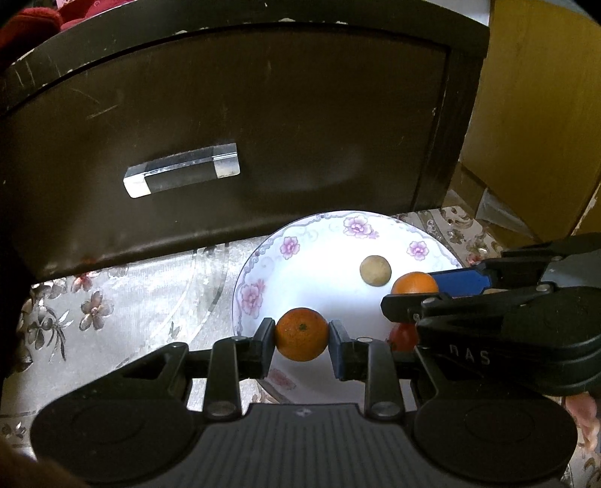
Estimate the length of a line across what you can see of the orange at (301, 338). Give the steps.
True size ~ 2.8 cm
Opposite edges: (301, 307), (301, 361)
Size in pixels = 361 - 307 = 54 px
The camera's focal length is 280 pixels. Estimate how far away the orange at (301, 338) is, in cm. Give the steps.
Distance from the camera = focal length * true size / size in pixels = 280 * 2.8 / 54 = 14.5 cm
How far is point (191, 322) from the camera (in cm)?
20.9
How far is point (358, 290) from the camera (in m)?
0.22
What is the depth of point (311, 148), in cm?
21.5
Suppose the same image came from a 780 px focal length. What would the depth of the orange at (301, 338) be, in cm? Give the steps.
Distance from the camera = focal length * true size / size in pixels = 780 * 2.8 / 54 = 40.4 cm
